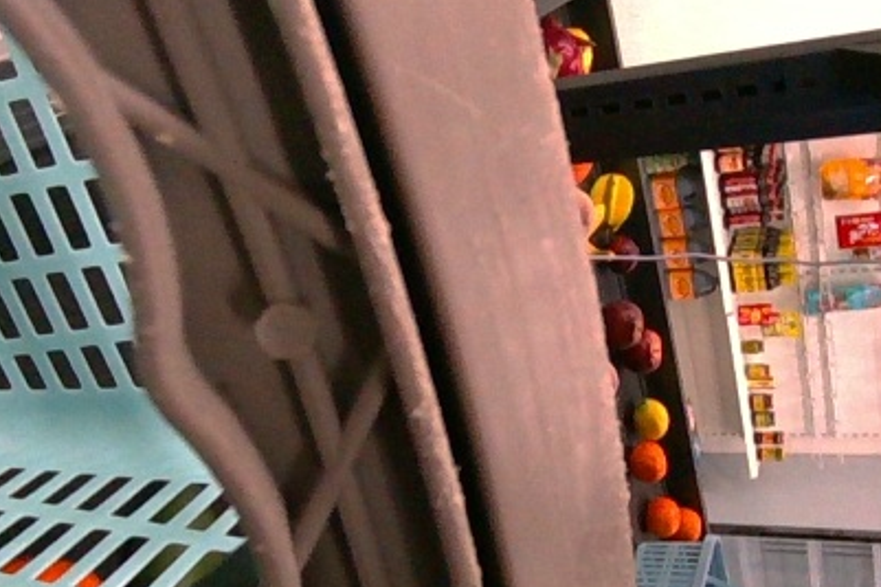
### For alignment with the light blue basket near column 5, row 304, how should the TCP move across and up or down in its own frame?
Left: 0.200 m and down: 0.074 m

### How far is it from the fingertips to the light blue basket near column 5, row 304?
About 0.286 m

